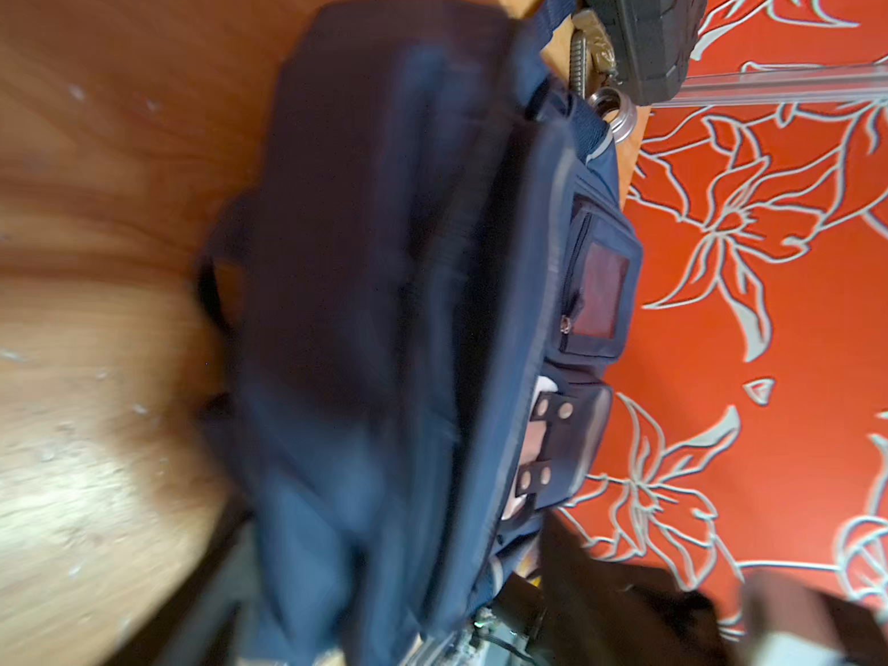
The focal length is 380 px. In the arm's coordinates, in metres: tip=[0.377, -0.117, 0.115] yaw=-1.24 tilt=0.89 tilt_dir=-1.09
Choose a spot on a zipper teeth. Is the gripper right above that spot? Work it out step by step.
Zipper teeth: pixel (579, 242)
Going straight down, the gripper lands at: (198, 390)
Offset right in the picture ≈ 0.283 m
Offset up in the picture ≈ 0.023 m
Picture right, in the arm's axes = (cos(yaw), sin(yaw)) = (cos(-1.24), sin(-1.24)) = (0.325, -0.946)
Picture up, in the arm's axes = (-sin(yaw), cos(yaw)) = (0.946, 0.325)
Move = offset right * picture right + offset up * picture up = 0.283 * (0.325, -0.946) + 0.023 * (0.946, 0.325) = (0.114, -0.260) m
Target = tip + move = (0.377, -0.117) + (0.114, -0.260) = (0.491, -0.377) m
Length of the move = sqrt(0.114^2 + (-0.260)^2) = 0.284 m
Lined up (within 0.02 m)? 0.284 >= 0.02, so no
